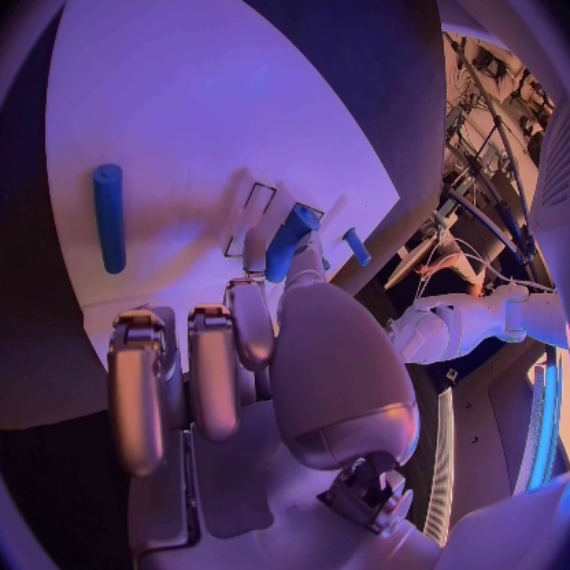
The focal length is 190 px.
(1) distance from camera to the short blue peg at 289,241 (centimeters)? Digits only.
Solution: 14.0
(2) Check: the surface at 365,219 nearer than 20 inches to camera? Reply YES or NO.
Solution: YES
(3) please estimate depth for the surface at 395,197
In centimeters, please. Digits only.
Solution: 26.3
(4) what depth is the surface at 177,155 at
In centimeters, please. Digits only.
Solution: 7.8
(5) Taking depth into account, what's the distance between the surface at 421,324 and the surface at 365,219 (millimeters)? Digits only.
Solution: 205
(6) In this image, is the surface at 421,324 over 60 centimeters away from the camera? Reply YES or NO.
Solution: NO
